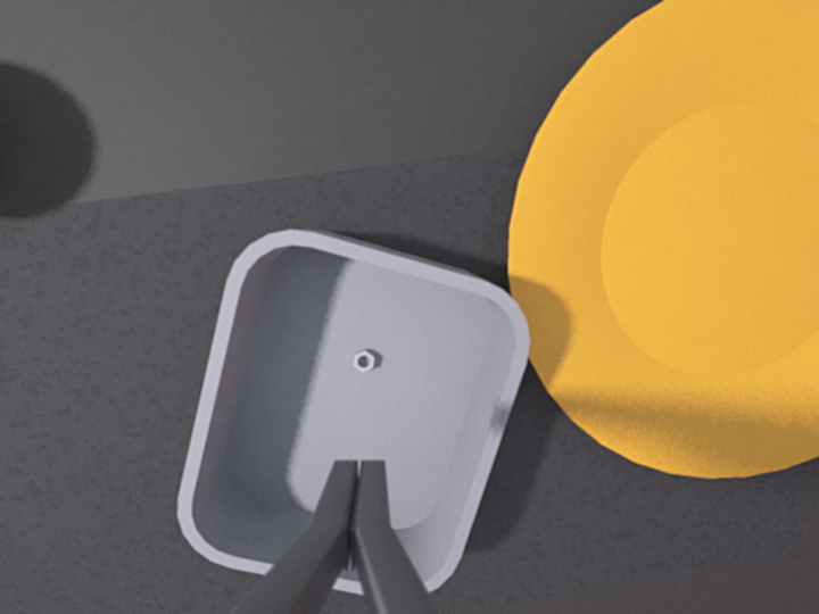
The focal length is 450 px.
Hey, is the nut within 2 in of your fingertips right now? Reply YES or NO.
NO
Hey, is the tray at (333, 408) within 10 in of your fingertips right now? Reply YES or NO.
YES
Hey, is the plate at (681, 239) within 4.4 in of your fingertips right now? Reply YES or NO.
NO
